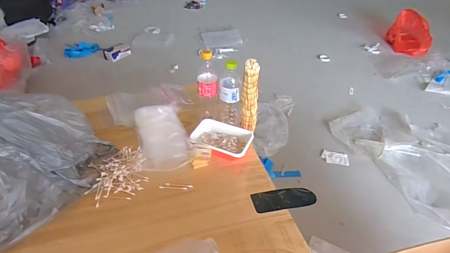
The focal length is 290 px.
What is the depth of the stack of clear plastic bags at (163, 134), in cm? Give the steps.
Opposite edges: (158, 105), (169, 170)
Physical size ≈ 20.3 cm
Size in pixels = √((169 - 158)² + (170 - 105)²) = 66 px
Depth = focal length · physical size / size in pixels = 290 · 20.3 / 66 = 89.2 cm
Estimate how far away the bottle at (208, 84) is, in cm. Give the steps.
Opposite edges: (207, 49), (207, 118)
Physical size ≈ 22.0 cm
Size in pixels = 118 - 49 = 69 px
Depth = focal length · physical size / size in pixels = 290 · 22.0 / 69 = 92.5 cm
